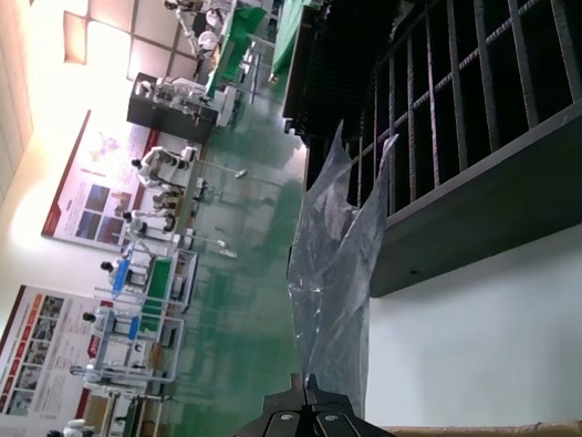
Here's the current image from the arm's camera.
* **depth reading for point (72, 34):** 8.4 m
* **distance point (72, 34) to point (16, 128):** 2.4 m
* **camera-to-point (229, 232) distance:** 5.6 m
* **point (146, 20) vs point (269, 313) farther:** Point (146, 20)
